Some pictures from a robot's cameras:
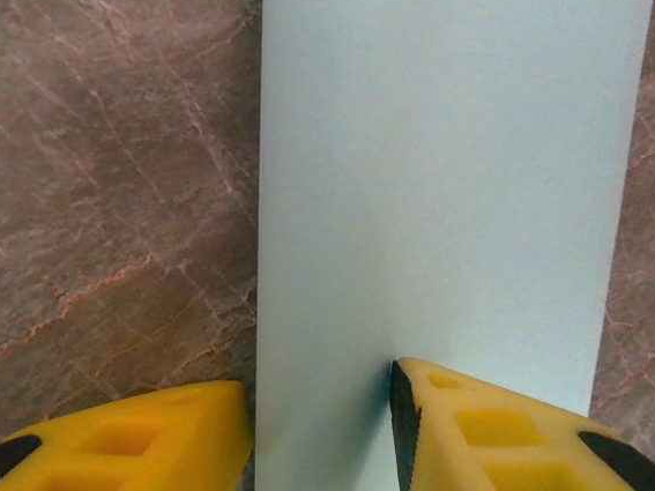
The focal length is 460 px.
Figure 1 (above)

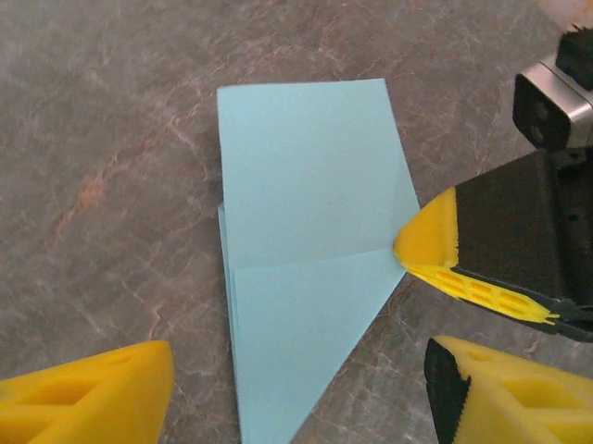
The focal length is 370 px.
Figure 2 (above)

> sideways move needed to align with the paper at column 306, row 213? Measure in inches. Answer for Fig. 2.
right by 0.2
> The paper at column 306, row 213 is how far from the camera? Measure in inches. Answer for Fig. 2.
7.4
